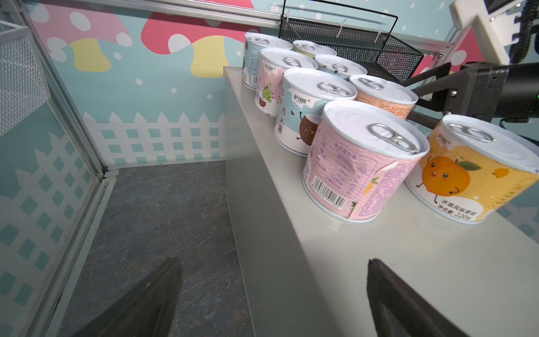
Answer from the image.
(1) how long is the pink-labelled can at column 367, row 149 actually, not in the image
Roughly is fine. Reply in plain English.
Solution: Around 10 cm long.
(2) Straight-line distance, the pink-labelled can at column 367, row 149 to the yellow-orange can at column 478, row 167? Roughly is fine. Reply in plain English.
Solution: My estimate is 10 cm.
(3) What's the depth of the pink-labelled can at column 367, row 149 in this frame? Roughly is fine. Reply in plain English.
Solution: Its depth is about 11 cm.
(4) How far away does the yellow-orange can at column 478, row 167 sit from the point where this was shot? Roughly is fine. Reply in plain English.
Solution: I'd estimate 14 cm.
